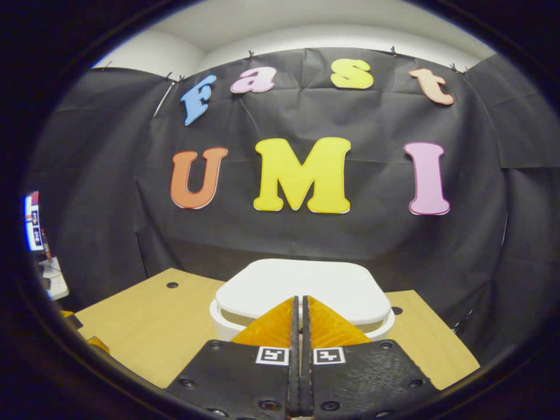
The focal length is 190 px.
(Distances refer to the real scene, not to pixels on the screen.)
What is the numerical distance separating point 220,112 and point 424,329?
1.262 m

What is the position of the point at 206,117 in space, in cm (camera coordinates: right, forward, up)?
(-38.6, 77.3, 52.3)

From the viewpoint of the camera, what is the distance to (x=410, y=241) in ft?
1.728

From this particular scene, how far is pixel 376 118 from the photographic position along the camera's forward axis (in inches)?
22.14

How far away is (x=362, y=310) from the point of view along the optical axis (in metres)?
0.148

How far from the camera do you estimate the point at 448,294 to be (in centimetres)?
45.8

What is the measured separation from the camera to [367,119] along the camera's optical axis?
22.62 inches

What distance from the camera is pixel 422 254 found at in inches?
20.32

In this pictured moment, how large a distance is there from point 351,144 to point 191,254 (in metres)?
0.857

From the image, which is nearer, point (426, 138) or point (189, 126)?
point (426, 138)

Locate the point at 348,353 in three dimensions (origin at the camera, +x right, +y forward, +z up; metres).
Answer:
(0.029, 0.058, -0.077)

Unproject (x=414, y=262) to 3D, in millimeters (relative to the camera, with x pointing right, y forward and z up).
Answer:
(493, 532, -222)

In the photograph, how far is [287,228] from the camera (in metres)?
0.674

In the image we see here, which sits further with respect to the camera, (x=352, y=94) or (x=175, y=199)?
(x=175, y=199)

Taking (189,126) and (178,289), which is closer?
(178,289)

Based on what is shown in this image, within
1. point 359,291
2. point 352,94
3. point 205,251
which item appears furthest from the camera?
point 205,251

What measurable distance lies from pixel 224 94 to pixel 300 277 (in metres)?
0.974

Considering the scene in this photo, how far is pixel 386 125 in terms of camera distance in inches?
21.65

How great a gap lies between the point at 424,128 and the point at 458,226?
17.85 inches

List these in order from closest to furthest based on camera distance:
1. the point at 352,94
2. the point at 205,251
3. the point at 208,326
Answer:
the point at 208,326 → the point at 352,94 → the point at 205,251

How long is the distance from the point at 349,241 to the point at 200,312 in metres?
0.592

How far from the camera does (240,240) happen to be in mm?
717

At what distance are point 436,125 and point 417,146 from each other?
0.548 ft
